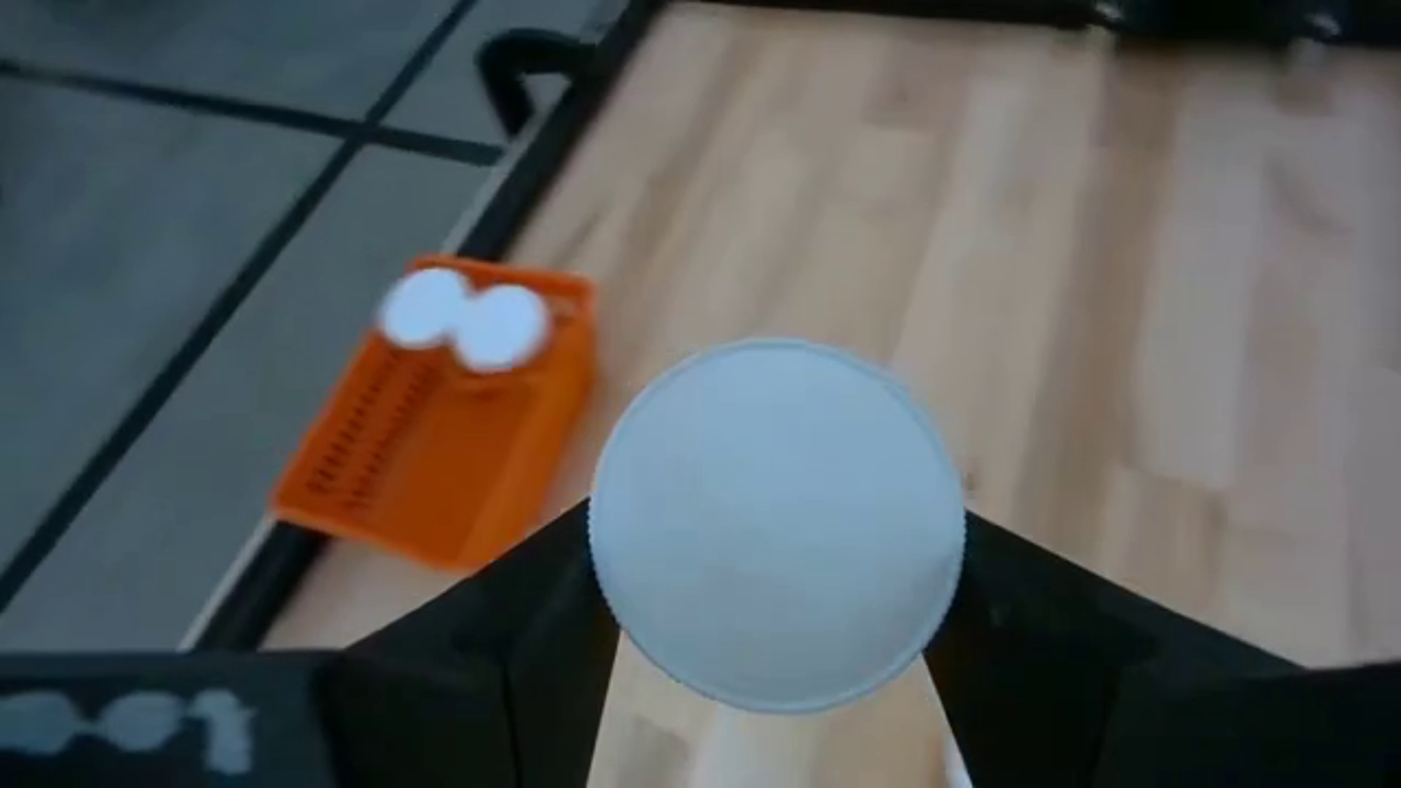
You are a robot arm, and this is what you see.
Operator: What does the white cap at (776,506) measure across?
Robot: Probably around 4.4 centimeters.
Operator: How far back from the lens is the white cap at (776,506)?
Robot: About 8.2 centimeters from the camera.
